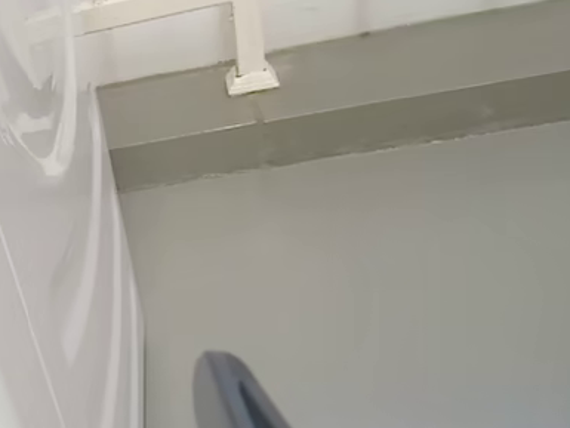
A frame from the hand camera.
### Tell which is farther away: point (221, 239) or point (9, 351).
point (221, 239)

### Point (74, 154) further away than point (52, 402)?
yes

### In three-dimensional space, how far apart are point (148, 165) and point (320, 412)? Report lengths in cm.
36

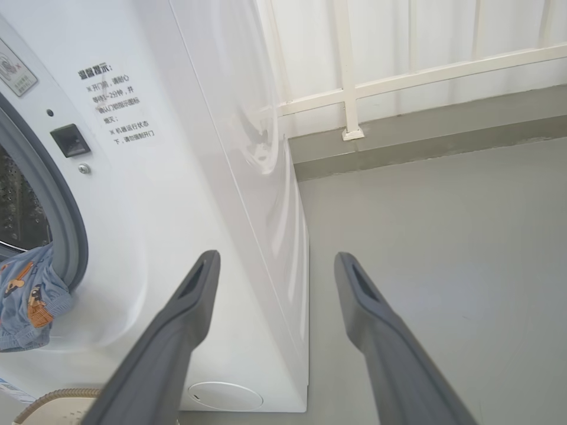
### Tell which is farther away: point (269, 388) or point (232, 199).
point (269, 388)

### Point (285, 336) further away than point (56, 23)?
yes

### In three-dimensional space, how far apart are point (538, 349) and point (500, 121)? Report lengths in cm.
56

